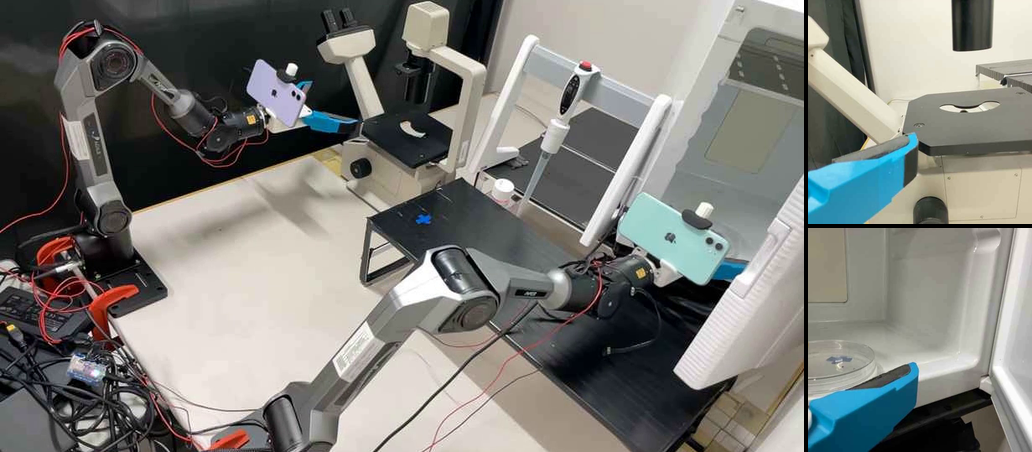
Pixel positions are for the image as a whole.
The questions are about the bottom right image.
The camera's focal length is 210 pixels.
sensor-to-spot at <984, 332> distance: 24.3cm
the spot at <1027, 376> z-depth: 16.4cm
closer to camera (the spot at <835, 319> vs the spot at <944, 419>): The spot at <944, 419>
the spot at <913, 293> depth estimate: 34.7cm
